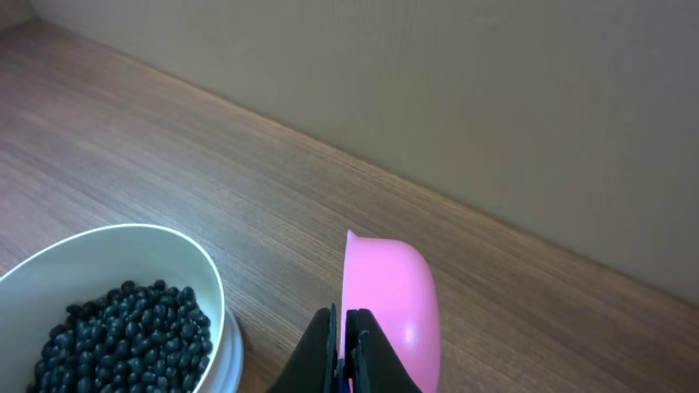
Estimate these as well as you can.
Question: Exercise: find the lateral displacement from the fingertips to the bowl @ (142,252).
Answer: left 6.6 in

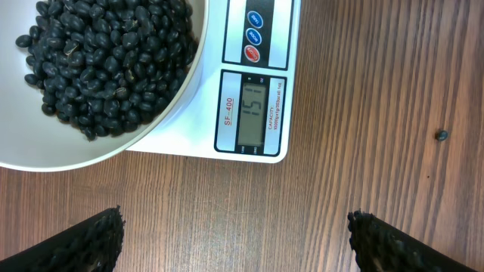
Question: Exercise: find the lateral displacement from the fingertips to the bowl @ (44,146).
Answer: left 4.8 in

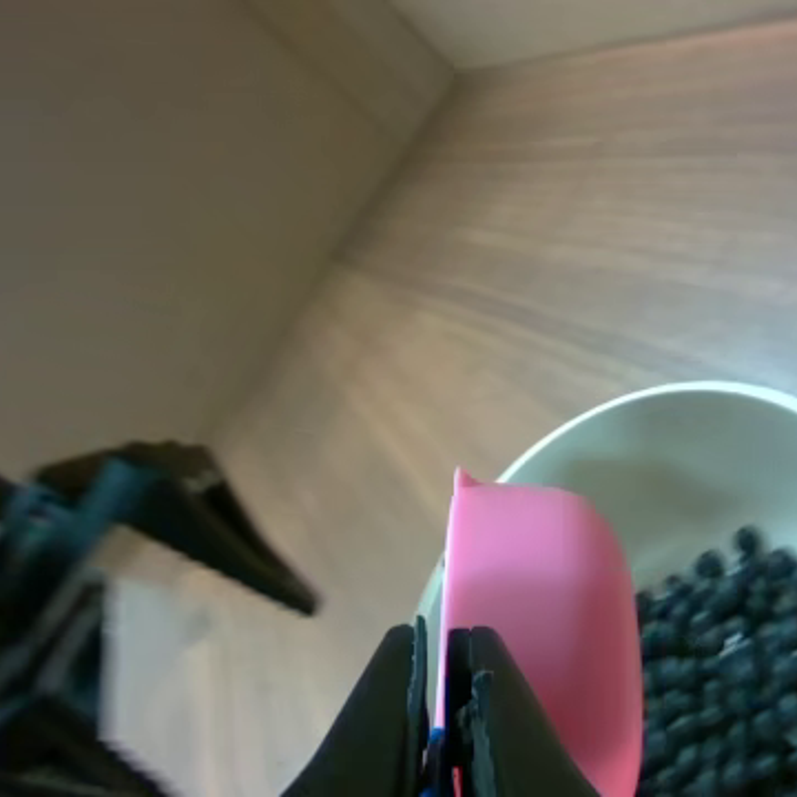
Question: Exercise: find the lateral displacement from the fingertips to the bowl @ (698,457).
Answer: right 3.2 in

